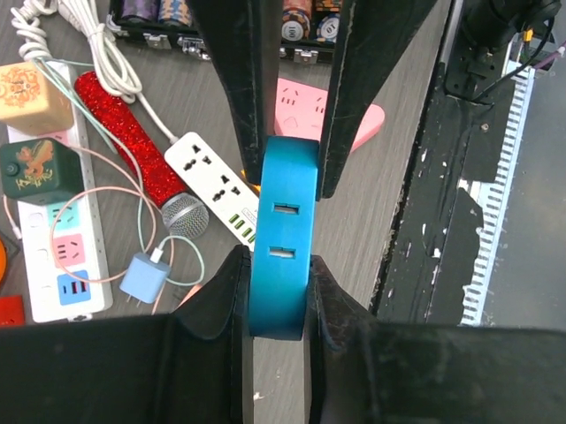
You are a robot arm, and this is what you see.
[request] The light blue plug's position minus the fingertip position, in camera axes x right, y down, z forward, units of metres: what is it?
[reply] (-0.156, 0.050, 0.277)
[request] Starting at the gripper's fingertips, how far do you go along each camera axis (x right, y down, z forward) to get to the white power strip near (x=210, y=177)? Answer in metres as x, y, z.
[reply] (-0.089, -0.060, 0.296)
